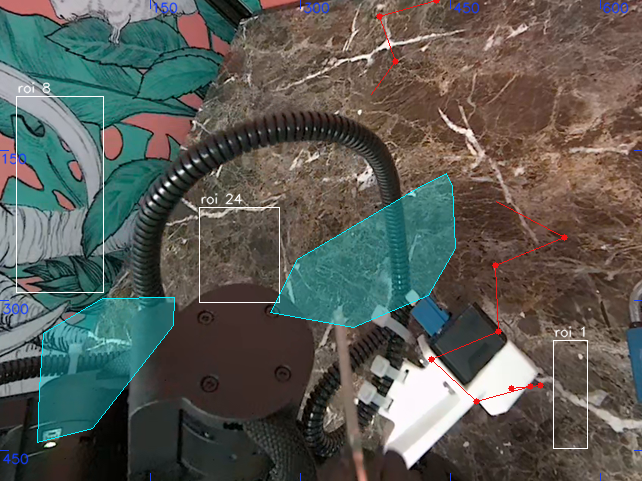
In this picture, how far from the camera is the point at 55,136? Roughly 0.734 m
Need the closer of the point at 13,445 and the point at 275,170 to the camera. The point at 13,445
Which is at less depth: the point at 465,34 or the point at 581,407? The point at 581,407
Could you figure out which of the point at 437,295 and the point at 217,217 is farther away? The point at 217,217
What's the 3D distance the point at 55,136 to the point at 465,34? Roughly 0.573 m
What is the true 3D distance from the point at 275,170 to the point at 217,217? Roughly 0.101 m
